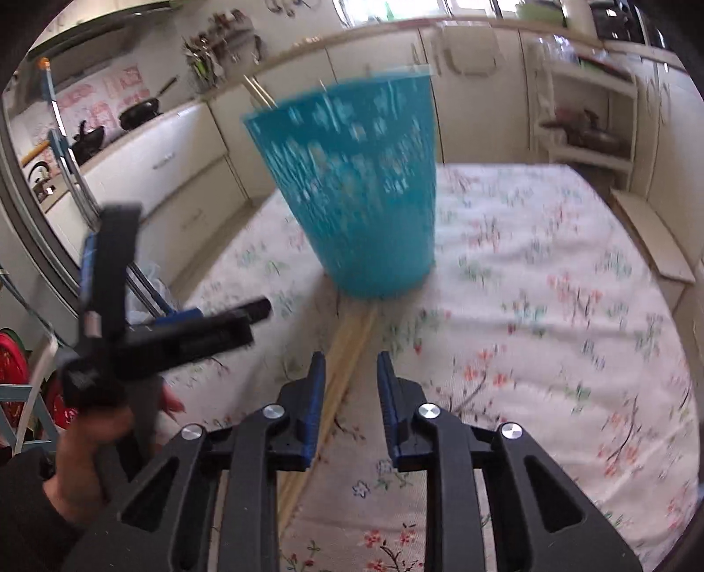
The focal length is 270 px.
Q: At what distance from the camera does the chopsticks @ column 352, row 343 appear? In inches, please. Tell me briefly.
A: That's 7.5 in.
Q: Where in the image can you see any basket?
A: column 352, row 185
Q: What's the distance from my viewpoint to the spot at column 304, row 114? In inches, please. Tell me briefly.
A: The spot at column 304, row 114 sits about 4.2 in away.
Q: What is the direct line distance between the spot at column 127, row 218 and the spot at column 407, row 99? In inches, please. Tell me briefly.
A: I'd say 6.3 in.
